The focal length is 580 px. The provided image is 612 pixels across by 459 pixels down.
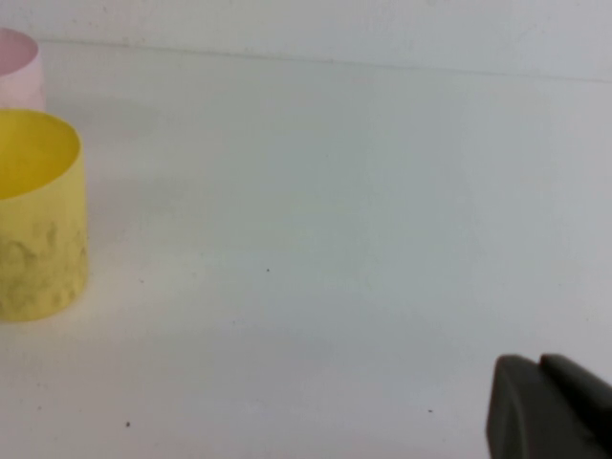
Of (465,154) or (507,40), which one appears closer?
(465,154)

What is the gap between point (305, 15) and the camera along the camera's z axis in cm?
54.1

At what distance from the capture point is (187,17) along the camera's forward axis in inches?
21.18

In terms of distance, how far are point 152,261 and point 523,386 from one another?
270 mm

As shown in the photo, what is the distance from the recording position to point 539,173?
0.45m

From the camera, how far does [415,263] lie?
359mm

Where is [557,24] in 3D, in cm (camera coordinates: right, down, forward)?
(24.0, -20.6, 55.3)

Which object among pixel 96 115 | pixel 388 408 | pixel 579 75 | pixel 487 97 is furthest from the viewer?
pixel 579 75

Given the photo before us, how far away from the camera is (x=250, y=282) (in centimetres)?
33.2

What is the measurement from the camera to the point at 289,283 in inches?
13.19

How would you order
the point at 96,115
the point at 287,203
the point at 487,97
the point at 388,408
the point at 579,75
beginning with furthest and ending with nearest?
the point at 579,75 → the point at 487,97 → the point at 96,115 → the point at 287,203 → the point at 388,408

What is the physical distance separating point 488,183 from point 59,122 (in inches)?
11.70

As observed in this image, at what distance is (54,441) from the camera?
0.25 meters

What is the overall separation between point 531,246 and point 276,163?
0.18 m

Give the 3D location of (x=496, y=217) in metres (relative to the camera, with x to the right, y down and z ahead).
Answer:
(0.133, -0.017, 0.403)

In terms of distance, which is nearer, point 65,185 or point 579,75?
point 65,185

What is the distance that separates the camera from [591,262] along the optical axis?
376mm

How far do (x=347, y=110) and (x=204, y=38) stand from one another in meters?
0.16

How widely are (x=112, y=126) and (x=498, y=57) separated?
1.218 feet

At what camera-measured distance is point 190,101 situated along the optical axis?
19.09 inches

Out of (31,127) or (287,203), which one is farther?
(287,203)

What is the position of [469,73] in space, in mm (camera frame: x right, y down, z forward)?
(163, -167, 577)

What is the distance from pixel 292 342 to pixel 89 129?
247mm
